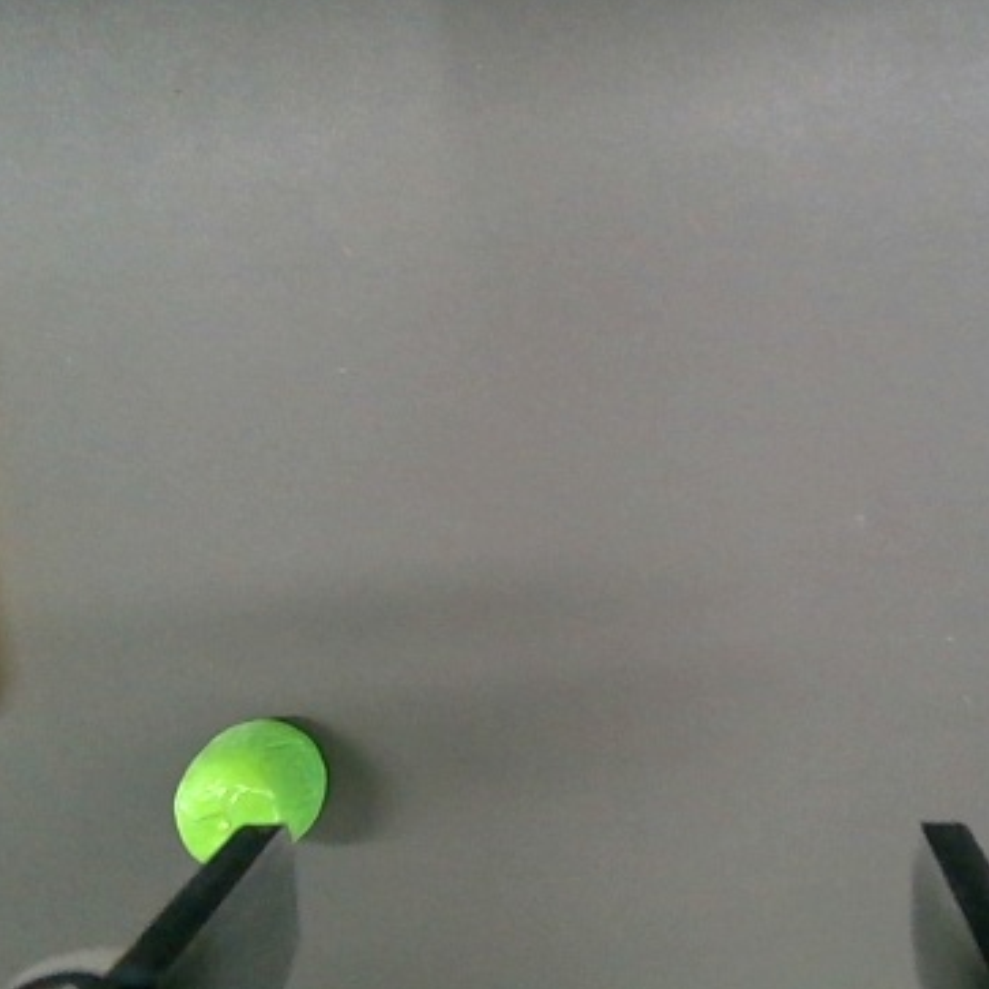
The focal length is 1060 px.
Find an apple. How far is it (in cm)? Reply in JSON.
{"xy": [254, 788], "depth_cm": 55.6}
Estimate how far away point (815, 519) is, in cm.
57.8
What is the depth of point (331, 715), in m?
0.61
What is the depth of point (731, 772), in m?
0.61
